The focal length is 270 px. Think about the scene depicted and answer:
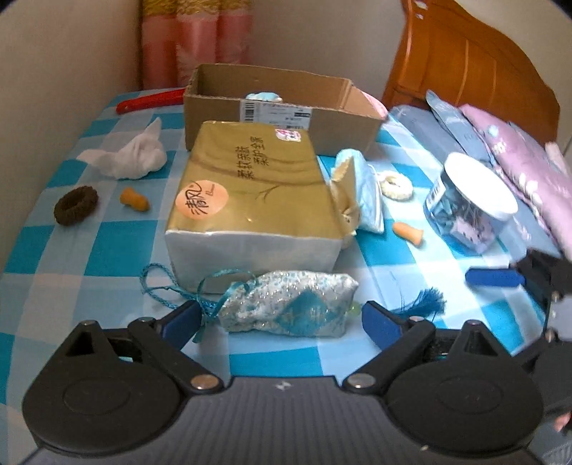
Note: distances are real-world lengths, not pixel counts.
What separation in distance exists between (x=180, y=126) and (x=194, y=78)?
0.07 m

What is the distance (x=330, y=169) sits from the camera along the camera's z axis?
0.928 ft

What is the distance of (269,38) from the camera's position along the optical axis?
33.66 inches

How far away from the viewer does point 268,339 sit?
0.15m

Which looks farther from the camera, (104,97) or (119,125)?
(104,97)

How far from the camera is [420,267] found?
0.700 feet

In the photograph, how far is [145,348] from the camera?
7.2 cm

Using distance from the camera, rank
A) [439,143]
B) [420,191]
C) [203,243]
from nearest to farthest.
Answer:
[203,243] → [420,191] → [439,143]

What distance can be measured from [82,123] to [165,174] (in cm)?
20.7

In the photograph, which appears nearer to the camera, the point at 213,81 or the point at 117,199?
the point at 117,199

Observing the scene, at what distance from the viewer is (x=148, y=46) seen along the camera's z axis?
0.42 m

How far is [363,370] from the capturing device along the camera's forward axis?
0.06m

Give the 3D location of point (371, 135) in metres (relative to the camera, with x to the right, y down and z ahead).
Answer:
(0.106, -0.124, 0.287)

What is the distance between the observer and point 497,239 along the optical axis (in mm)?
265

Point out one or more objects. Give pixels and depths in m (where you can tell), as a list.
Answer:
- checked tablecloth (118,247): 0.179 m
- pale blue soft toy (262,96)

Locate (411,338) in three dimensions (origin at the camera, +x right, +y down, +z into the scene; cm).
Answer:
(4.4, 3.3, 7.8)

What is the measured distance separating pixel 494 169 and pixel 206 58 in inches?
38.21

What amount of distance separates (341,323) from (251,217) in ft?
0.27
